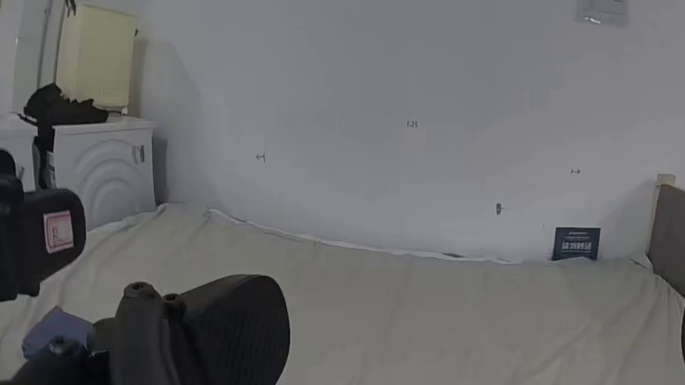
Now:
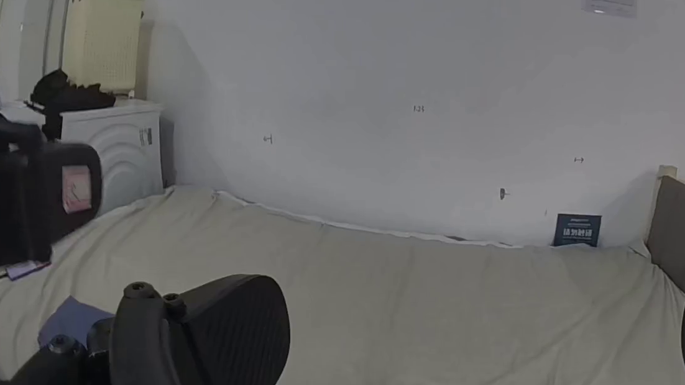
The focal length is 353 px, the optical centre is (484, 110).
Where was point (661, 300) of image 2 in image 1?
[664, 310]
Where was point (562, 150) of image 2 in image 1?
[558, 162]
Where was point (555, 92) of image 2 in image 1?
[549, 104]
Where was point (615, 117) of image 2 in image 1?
[610, 128]
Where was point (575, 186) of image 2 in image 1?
[571, 199]
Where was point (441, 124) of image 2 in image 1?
[435, 139]
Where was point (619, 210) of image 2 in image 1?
[618, 221]
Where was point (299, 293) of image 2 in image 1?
[296, 303]
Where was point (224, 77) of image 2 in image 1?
[216, 95]
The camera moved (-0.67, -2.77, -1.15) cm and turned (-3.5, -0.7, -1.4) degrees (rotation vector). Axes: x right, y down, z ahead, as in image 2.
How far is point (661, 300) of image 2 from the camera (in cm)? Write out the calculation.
Match in image 1: (664, 310)
Lens distortion: too large to triangulate
Depth by eye ≈ 82.0 cm
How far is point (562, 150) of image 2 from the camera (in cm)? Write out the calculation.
Match in image 1: (558, 162)
Lens distortion: small
Without the rotation = (558, 162) rotated by (3.5, 0.7, 1.4) degrees = (561, 142)
Shift in y = 142 − 150 = -8 px, too small to triangulate
Depth by eye ≈ 129.1 cm
